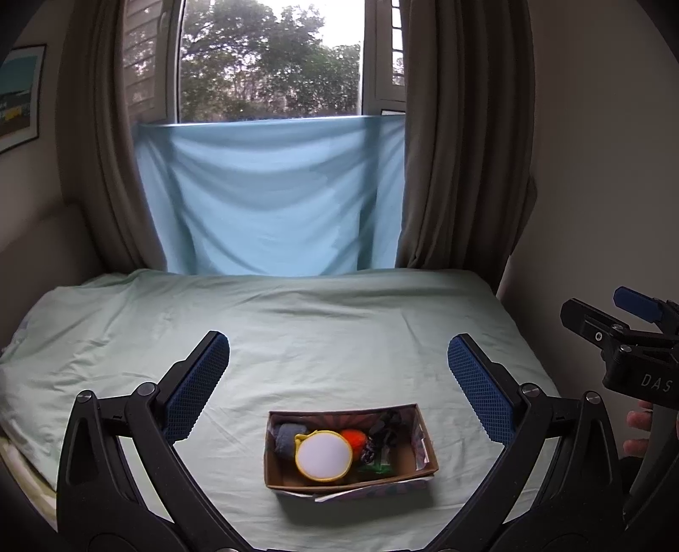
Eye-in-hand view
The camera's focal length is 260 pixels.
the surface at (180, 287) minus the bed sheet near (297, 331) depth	15.3 centimetres
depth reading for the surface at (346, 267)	124.5 centimetres
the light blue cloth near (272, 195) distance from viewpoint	104.8 centimetres
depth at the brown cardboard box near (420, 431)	40.8 centimetres
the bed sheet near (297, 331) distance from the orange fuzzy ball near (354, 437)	40.1 centimetres
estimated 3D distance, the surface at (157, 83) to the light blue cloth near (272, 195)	88.2 centimetres
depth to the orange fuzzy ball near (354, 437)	42.6 centimetres
